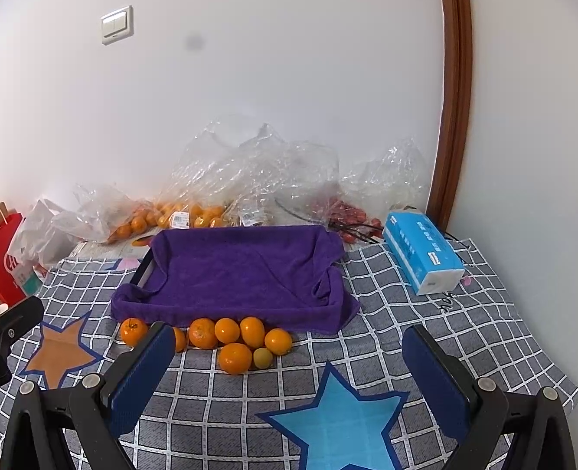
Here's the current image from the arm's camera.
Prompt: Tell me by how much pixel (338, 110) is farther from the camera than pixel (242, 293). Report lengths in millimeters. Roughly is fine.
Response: about 147 millimeters

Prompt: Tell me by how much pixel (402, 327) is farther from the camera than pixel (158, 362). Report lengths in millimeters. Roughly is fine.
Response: about 238 millimeters

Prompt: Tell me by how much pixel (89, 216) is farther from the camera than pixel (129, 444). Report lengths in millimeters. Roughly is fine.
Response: about 229 millimeters

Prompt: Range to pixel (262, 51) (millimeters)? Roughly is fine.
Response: about 472 millimeters

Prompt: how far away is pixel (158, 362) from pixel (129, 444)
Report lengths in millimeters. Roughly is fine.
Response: about 247 millimeters

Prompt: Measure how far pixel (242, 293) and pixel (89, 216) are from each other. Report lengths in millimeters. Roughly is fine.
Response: about 345 millimeters

